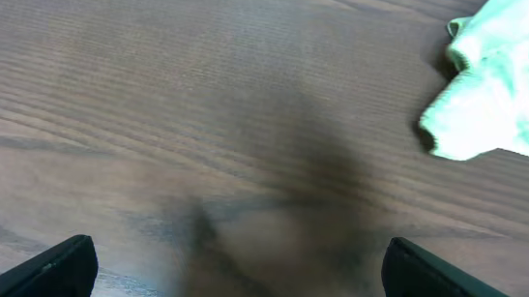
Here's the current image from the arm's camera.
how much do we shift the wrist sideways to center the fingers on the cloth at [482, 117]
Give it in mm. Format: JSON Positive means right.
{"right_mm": 163}
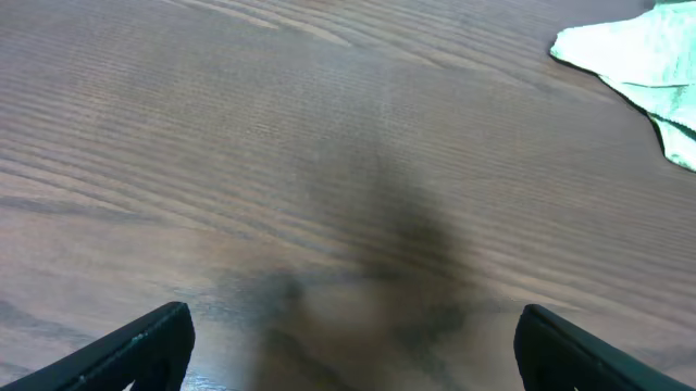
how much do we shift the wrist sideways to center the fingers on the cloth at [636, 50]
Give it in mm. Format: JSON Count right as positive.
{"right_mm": 273}
